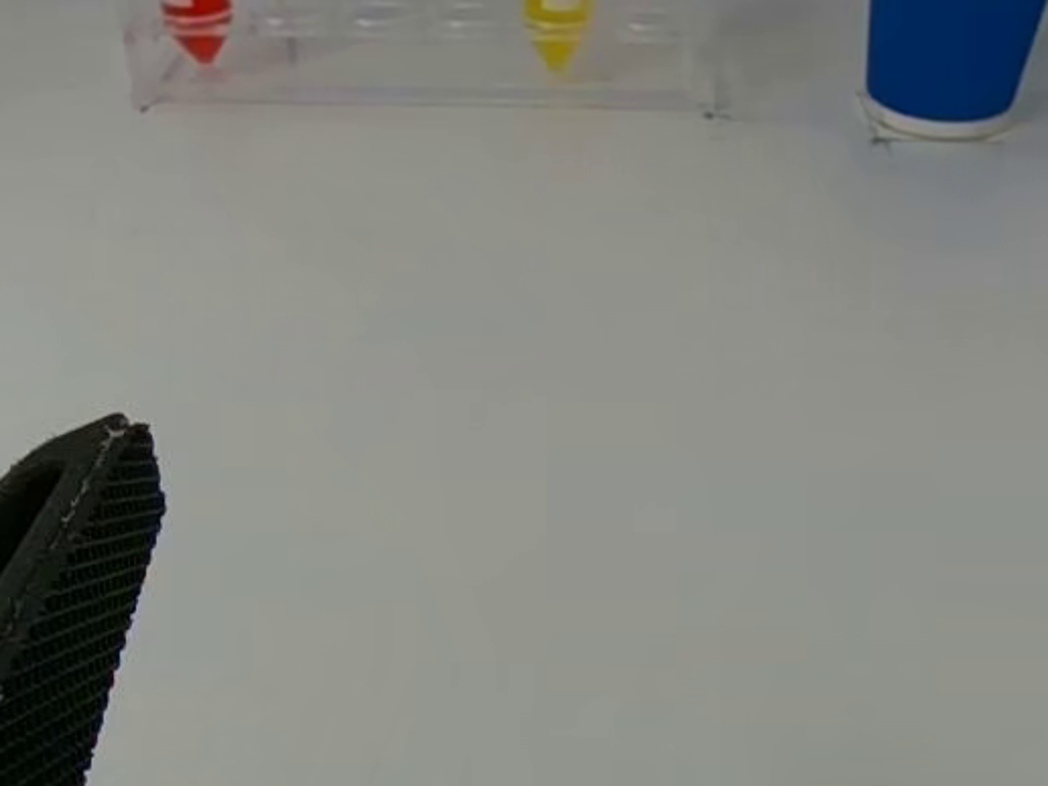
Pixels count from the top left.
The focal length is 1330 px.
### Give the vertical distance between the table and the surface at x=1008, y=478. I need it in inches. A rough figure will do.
0 inches

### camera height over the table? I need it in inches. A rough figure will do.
8 inches

